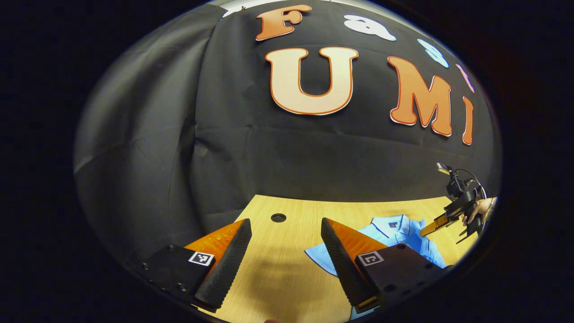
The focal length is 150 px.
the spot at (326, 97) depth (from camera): 35 centimetres.
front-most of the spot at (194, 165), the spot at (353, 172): The spot at (353, 172).
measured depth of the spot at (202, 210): 51 centimetres.
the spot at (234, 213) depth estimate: 53 centimetres.
